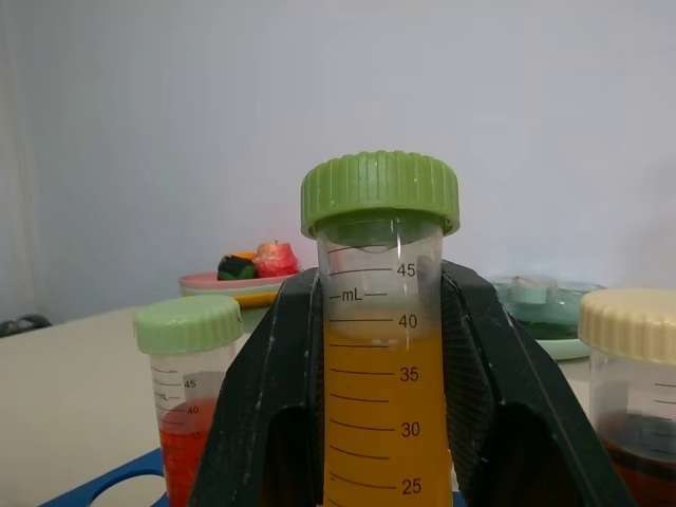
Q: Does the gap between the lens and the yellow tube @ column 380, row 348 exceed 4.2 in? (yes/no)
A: No
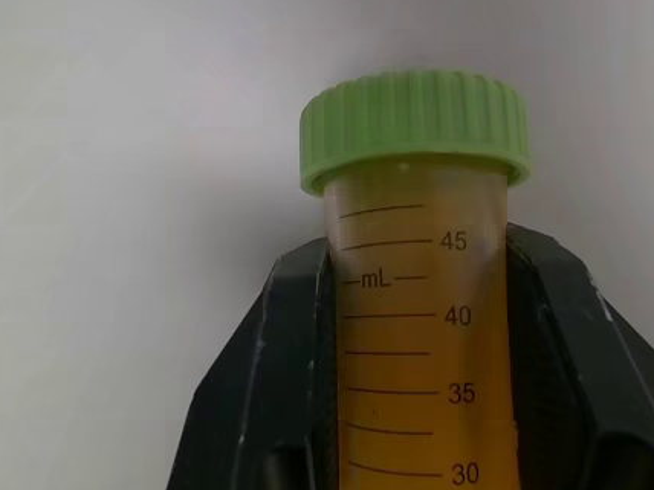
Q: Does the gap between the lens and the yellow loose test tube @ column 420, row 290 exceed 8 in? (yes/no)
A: No
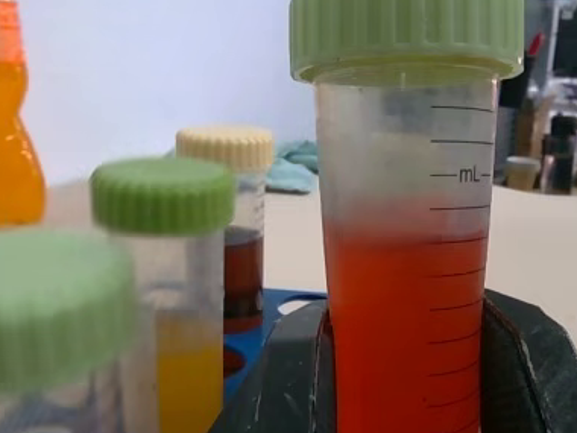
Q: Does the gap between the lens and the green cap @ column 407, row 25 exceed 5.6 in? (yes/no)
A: No
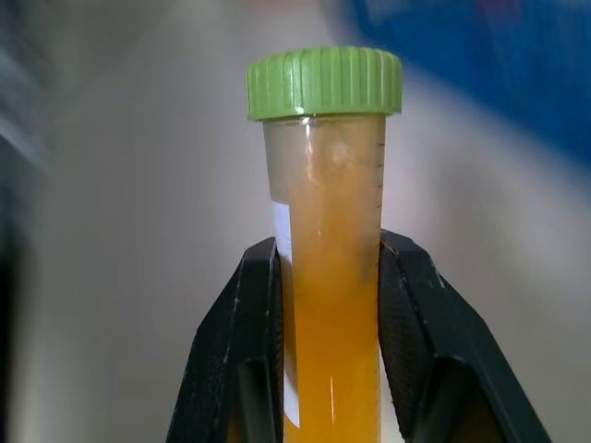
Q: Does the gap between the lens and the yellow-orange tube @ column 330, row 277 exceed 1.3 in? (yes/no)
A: Yes
